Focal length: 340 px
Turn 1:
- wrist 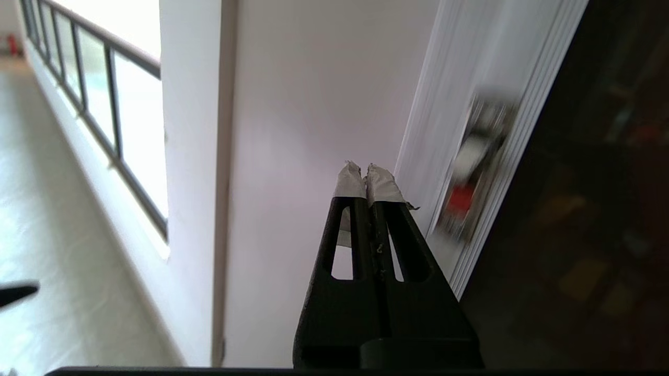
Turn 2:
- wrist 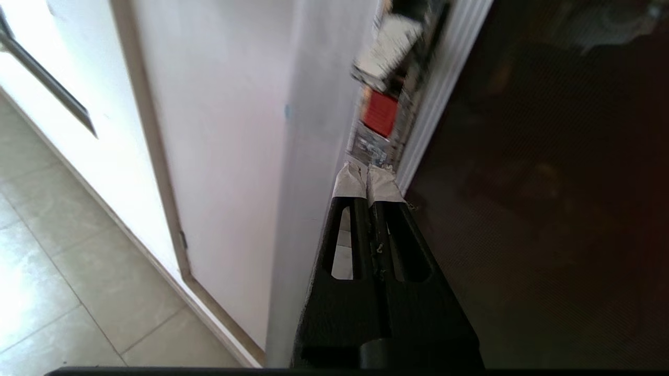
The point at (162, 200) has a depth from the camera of 103.8 cm.
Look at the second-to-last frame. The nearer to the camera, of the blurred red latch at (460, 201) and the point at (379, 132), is the blurred red latch at (460, 201).
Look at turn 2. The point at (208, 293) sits 122.0 cm from the camera.
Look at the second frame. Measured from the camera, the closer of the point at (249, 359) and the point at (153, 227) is the point at (249, 359).
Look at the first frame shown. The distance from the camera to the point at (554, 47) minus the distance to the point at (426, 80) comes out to -5.4 cm.
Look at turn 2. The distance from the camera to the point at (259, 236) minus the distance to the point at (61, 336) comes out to -43.2 cm.
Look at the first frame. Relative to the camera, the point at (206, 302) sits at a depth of 112.7 cm.
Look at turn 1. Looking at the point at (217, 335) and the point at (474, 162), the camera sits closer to the point at (474, 162).
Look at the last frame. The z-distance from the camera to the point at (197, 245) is 107.8 cm.
